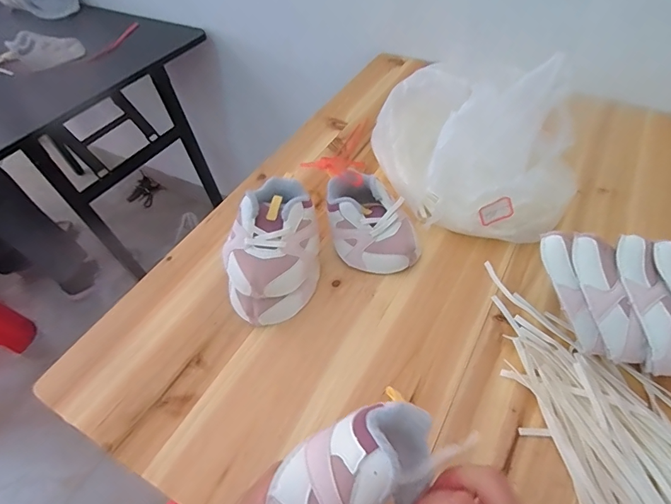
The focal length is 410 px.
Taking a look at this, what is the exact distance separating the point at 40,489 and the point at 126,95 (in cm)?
104.8

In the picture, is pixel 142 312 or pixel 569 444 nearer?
pixel 569 444

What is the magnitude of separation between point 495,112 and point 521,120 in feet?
0.10

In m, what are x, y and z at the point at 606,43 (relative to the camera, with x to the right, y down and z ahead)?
(0.444, -0.341, 0.629)

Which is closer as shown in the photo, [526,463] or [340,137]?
[526,463]

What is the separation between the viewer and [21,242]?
5.249ft

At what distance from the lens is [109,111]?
110.1 cm

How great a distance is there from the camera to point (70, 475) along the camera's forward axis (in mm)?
1167

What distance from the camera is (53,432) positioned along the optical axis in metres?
1.24

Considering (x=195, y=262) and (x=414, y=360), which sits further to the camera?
(x=195, y=262)

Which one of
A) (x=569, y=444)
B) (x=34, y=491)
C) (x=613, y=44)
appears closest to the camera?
(x=569, y=444)

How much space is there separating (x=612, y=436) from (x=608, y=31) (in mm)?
626

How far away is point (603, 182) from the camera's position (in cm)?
53.3

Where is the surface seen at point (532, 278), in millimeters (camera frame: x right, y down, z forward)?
(227, 31, 450)

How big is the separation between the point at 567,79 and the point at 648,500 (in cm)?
63.9

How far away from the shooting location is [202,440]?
15.44 inches

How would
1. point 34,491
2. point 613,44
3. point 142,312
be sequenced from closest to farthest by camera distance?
point 142,312, point 613,44, point 34,491

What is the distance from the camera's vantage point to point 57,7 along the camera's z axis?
1.31 m

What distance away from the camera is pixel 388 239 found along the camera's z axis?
474mm

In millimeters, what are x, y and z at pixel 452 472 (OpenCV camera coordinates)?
(71, 133, 241)

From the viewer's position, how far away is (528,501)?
1.049 feet

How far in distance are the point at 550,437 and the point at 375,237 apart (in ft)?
0.86

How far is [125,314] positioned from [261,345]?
17.5 cm
